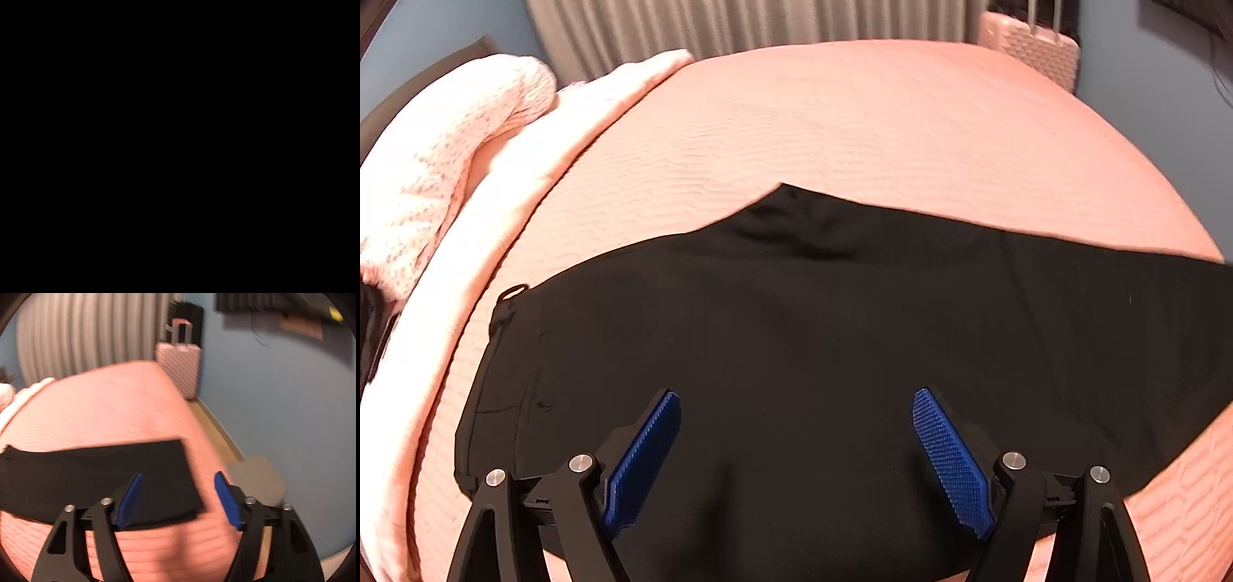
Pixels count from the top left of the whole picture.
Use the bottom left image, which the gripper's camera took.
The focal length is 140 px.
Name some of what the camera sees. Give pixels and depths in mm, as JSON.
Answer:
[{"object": "pants", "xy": [89, 477], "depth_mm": 254}, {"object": "pink suitcase", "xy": [180, 368], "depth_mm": 1257}]

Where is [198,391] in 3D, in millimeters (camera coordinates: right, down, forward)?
(234, -530, 1494)

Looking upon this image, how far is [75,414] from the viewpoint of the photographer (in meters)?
0.424

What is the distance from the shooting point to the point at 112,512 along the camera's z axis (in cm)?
6.4

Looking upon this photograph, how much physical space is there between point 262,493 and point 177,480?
48.9 cm

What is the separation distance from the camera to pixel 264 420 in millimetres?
702

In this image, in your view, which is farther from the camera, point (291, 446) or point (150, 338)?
point (150, 338)

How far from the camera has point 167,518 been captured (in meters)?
0.218

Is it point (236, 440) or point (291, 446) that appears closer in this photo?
point (291, 446)

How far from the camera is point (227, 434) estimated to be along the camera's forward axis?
1.092 metres

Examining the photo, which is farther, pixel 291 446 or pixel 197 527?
pixel 291 446

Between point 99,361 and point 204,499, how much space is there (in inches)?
68.26

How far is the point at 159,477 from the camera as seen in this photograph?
28.2 centimetres

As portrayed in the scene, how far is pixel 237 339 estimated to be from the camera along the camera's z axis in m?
0.704

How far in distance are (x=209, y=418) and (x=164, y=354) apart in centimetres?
76.7

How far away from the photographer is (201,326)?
1035mm

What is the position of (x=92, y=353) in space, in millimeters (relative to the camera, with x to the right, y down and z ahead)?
(-966, -974, 1131)

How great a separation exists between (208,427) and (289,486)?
873 millimetres
